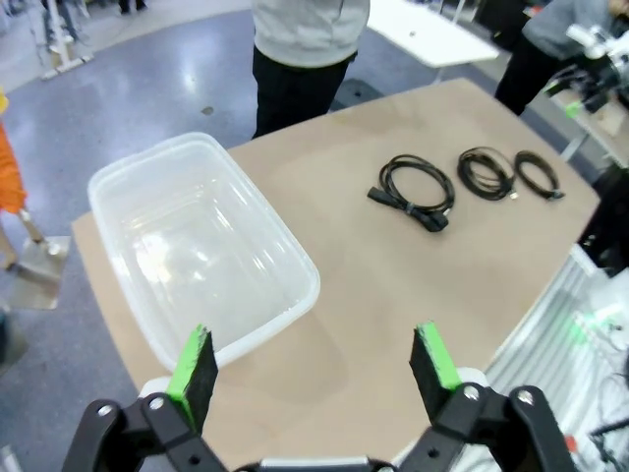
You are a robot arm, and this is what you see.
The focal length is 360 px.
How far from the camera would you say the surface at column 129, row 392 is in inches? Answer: approx. 45.3 inches
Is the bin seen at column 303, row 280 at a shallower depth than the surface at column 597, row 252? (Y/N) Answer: Y
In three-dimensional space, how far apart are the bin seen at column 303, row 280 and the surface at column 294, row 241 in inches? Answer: approx. 2.0 inches
